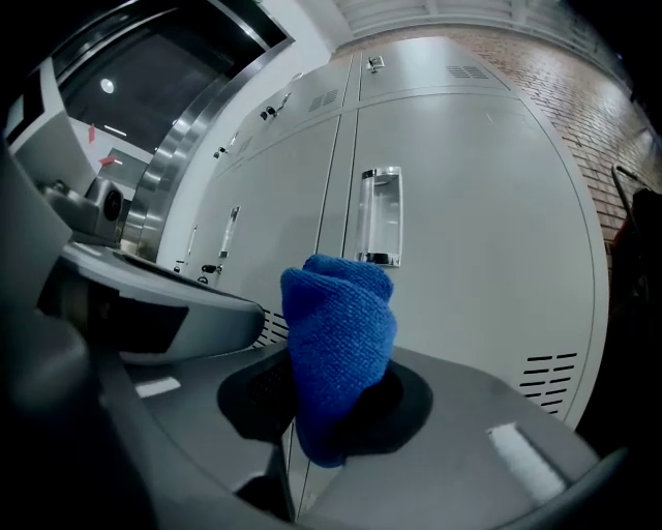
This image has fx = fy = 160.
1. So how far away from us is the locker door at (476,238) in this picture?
roughly 9.7 cm
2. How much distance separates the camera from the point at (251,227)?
roughly 24.2 cm
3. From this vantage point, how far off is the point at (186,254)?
roughly 43.5 cm
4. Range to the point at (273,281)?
roughly 19.1 cm
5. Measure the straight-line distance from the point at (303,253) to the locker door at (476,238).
roughly 16.7 cm
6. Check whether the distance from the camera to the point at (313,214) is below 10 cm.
no
